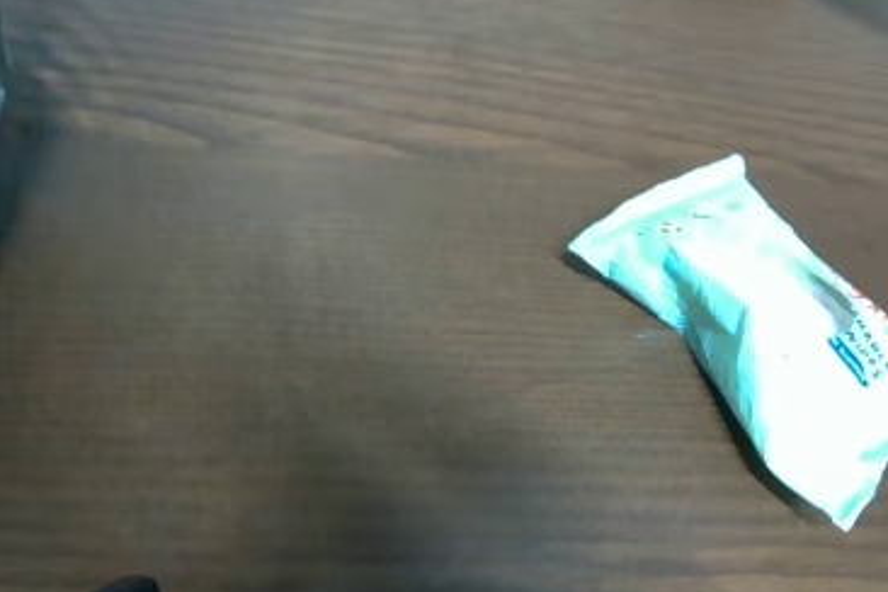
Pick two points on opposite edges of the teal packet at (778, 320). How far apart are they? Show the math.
Actual size: about 5.4 cm
Endpoints: (714, 382), (831, 270)
Size in pixels = sqrt((831 - 714)^2 + (382 - 270)^2) = 162 px
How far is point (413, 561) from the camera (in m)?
0.206
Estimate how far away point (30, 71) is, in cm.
27.9
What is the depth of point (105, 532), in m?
0.194
